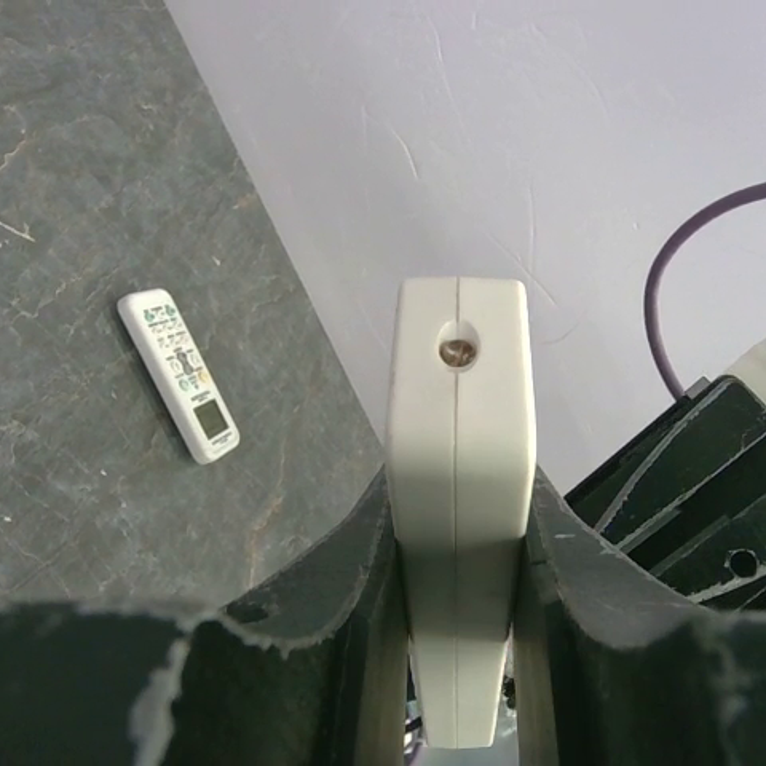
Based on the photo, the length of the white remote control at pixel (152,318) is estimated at 130 millimetres.
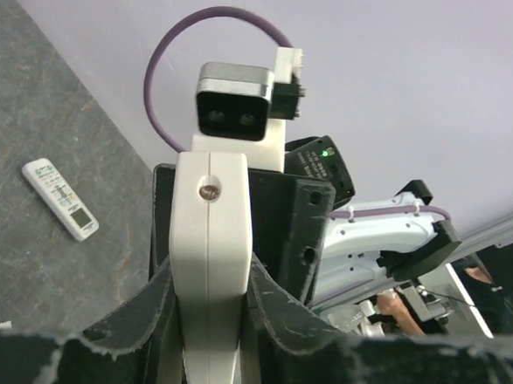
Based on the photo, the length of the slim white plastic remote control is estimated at 131 millimetres.
